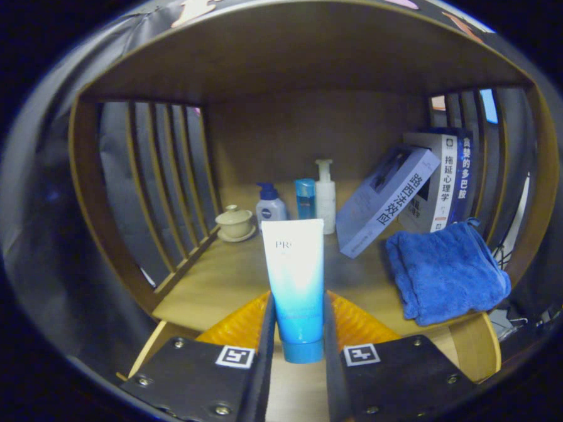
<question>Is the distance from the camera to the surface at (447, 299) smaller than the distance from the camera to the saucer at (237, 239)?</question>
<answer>Yes</answer>
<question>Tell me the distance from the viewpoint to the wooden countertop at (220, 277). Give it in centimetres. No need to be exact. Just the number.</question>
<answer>33</answer>
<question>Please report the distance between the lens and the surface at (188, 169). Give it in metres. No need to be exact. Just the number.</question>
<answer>0.40</answer>
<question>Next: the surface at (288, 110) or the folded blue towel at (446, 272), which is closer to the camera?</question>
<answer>folded blue towel at (446, 272)</answer>
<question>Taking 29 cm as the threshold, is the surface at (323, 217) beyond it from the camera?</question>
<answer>Yes</answer>
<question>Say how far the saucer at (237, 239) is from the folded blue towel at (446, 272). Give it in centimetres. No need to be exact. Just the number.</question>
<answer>40</answer>
